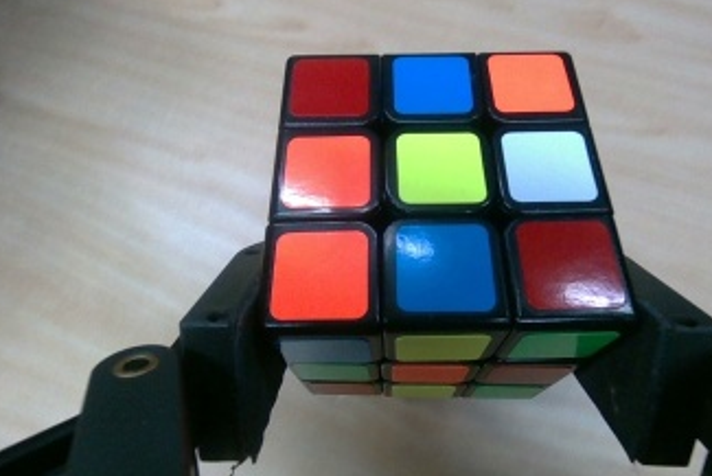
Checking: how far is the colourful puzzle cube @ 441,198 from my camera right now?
7.0 cm
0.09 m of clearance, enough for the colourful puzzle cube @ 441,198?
yes
